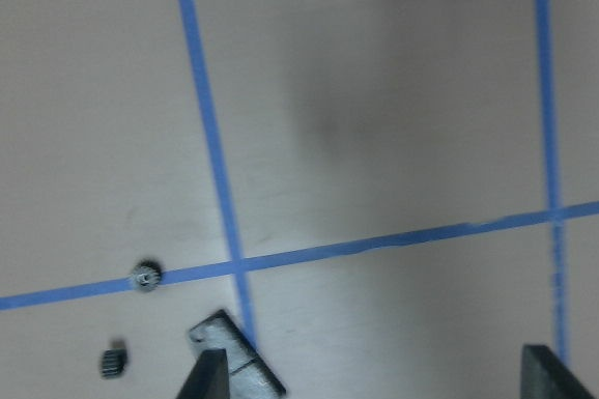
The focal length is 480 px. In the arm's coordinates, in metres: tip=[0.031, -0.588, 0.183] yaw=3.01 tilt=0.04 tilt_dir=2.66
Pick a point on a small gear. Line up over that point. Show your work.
Small gear: at (114, 359)
Going straight down, the gripper lands at: (343, 228)
Gap right in the picture ≈ -0.174 m
Gap up in the picture ≈ -0.094 m
Picture right, in the arm's axes = (cos(yaw), sin(yaw)) = (cos(3.01), sin(3.01)) = (-0.991, 0.131)
Picture up, in the arm's axes = (-sin(yaw), cos(yaw)) = (-0.131, -0.991)
Move = gap right × picture right + gap up × picture up = -0.174 × (-0.991, 0.131) + (-0.094) × (-0.131, -0.991) = (0.185, 0.070) m
Goal = tip + move = (0.031, -0.588) + (0.185, 0.070) = (0.216, -0.518) m
Length of the move = √(0.185² + 0.070²) = 0.198 m
Lined up to begin with (within 0.02 m)? 0.198 ≥ 0.02, so no
